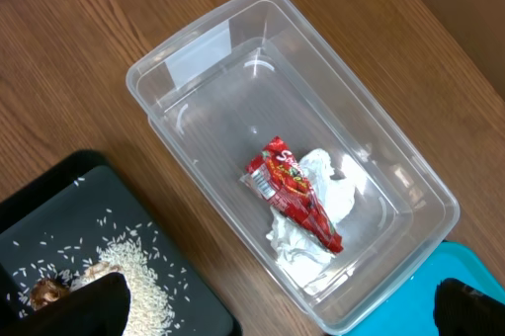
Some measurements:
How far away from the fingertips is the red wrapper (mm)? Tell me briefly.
Something like 244 mm.
